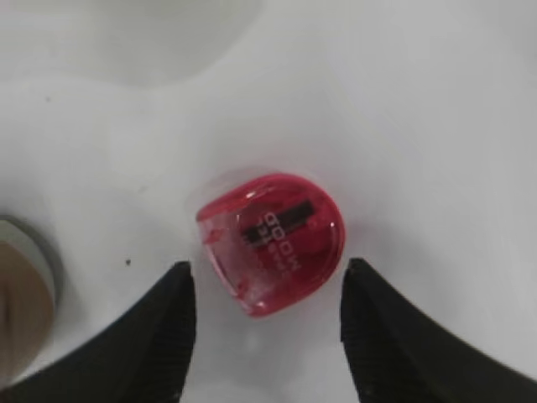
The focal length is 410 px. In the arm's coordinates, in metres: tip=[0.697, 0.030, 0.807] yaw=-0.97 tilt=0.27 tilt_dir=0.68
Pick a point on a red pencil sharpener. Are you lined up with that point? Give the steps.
Red pencil sharpener: pixel (273, 239)
Spot straight below the gripper: (266, 272)
Error right in the picture ~ 0.002 m
Error up in the picture ~ 0.011 m
Picture right, in the arm's axes = (cos(yaw), sin(yaw)) = (cos(-0.97), sin(-0.97)) = (0.565, -0.825)
Picture up, in the arm's axes = (-sin(yaw), cos(yaw)) = (0.825, 0.565)
Move = error right * picture right + error up * picture up = 0.002 * (0.565, -0.825) + 0.011 * (0.825, 0.565) = (0.010, 0.005) m
Target = tip + move = (0.697, 0.030) + (0.010, 0.005) = (0.707, 0.035) m
Length of the move = sqrt(0.010**2 + 0.005**2) = 0.011 m
Lined up (within 0.02 m)? 0.011 < 0.02, so yes
